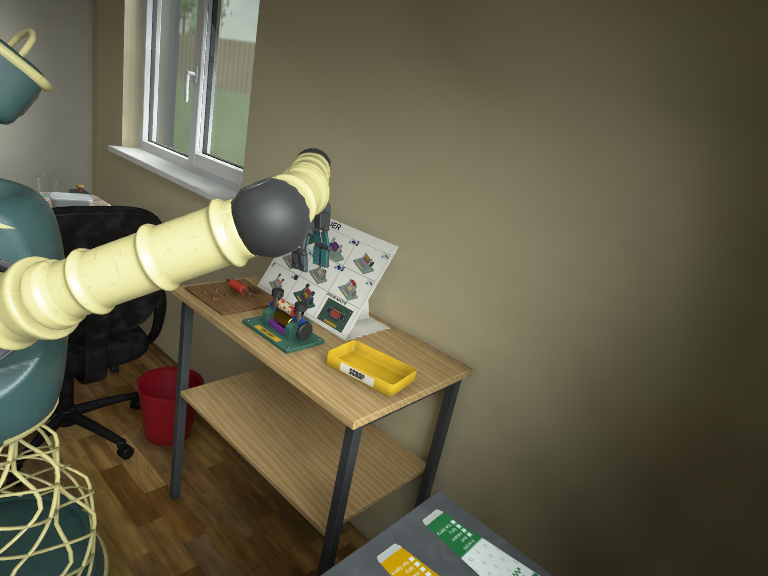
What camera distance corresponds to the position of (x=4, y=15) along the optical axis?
2.514 metres

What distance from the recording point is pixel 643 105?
1055 mm

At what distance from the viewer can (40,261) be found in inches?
30.63

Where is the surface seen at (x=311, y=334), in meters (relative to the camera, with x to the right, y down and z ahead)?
(-0.197, 0.126, 1.389)

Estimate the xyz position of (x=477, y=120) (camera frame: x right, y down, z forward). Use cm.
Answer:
(24.0, -43.0, 131.2)

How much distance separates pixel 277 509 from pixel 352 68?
1.531 meters

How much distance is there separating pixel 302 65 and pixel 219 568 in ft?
5.390

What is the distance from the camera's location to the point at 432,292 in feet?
4.847

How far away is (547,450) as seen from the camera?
1.298 metres

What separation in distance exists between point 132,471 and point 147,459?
77 mm

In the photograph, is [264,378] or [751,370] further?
[264,378]

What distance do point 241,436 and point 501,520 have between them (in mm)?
777

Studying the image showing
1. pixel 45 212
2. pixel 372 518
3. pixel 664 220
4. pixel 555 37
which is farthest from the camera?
pixel 372 518

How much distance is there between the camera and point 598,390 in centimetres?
119.1

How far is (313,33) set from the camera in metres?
1.667

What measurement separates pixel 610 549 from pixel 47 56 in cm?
331.2

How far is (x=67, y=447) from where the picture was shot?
6.355 ft

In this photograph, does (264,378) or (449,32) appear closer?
(449,32)

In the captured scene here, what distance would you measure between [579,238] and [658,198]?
18.2 cm

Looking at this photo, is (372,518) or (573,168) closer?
(573,168)

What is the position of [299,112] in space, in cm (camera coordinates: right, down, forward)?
(-29.1, -60.5, 176.1)

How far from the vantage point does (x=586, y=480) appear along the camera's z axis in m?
1.239

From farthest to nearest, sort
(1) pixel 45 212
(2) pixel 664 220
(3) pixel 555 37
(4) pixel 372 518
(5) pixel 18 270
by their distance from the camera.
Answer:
1. (4) pixel 372 518
2. (3) pixel 555 37
3. (2) pixel 664 220
4. (1) pixel 45 212
5. (5) pixel 18 270
